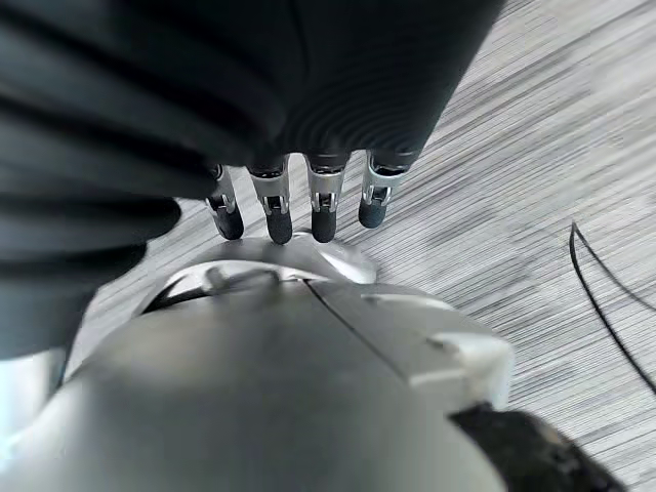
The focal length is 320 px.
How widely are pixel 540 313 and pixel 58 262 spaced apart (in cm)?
74.0

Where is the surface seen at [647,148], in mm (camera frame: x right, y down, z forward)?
(560, -190, 534)

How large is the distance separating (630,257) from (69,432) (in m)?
0.789

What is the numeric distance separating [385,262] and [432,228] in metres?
0.112

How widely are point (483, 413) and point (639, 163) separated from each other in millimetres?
728

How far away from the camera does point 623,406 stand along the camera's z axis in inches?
23.90

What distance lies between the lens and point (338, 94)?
0.063 m

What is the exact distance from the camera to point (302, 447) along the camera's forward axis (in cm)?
8.7

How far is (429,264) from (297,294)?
1.739 feet

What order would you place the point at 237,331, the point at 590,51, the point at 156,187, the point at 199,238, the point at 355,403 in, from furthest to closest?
the point at 199,238, the point at 590,51, the point at 237,331, the point at 355,403, the point at 156,187

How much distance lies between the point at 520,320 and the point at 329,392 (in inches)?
25.78

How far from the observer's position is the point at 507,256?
612mm

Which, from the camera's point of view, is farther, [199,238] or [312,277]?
[199,238]

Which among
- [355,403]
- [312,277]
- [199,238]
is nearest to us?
[355,403]

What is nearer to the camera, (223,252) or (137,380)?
(137,380)

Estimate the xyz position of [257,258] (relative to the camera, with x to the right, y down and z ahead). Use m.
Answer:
(-0.041, -0.002, 0.244)

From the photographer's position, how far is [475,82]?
0.583 meters

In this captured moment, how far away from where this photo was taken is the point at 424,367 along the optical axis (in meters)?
0.124

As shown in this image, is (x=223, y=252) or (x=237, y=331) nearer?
(x=237, y=331)

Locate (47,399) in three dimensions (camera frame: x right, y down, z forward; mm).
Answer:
(-93, 48, 114)

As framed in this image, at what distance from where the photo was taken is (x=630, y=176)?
21.51 inches

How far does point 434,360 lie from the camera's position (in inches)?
5.23

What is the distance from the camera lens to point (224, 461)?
0.278 ft
